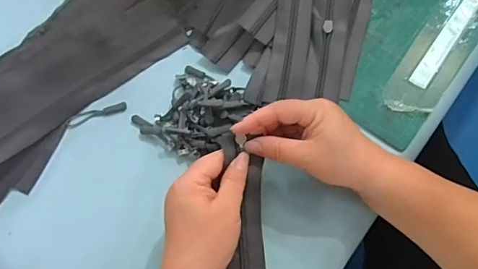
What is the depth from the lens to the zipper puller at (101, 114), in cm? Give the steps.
Edge pixels: (68, 124), (127, 105)
Real size across the view ≈ 6.7 cm
Size in the image = √((127 − 68)² + (124 − 105)²) = 62 px
Focal length ≈ 420 px
Distance from the camera = focal length × real size ÷ size in the image = 420 × 6.7 ÷ 62 = 45.4 cm
